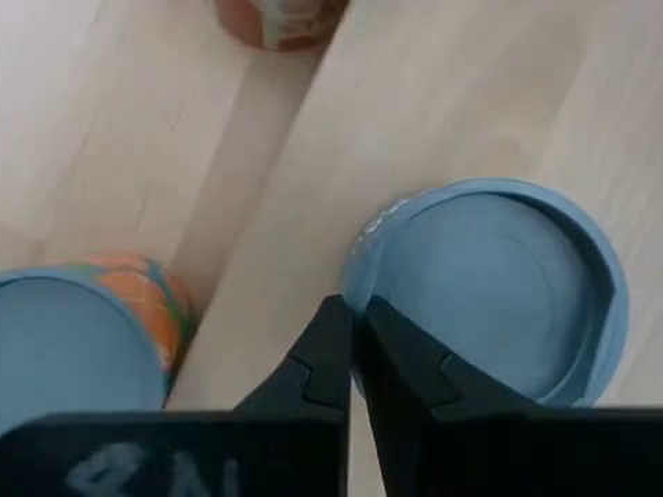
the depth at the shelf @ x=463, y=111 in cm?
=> 13.9 centimetres
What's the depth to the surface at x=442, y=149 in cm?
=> 13.8 centimetres
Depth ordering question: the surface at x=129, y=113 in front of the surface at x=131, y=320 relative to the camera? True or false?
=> False
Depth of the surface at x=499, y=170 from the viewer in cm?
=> 14.2 centimetres
